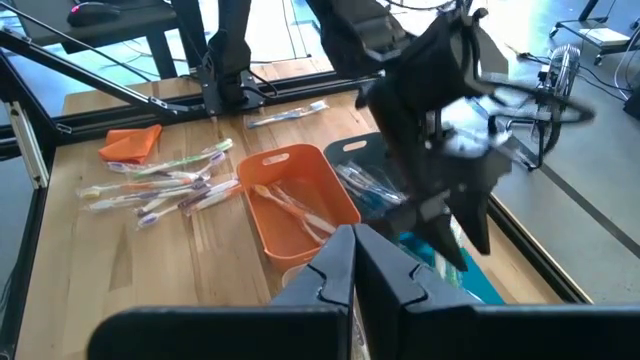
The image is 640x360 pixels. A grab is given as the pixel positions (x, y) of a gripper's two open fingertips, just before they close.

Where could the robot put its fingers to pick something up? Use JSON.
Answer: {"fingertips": [[233, 196], [285, 186]]}

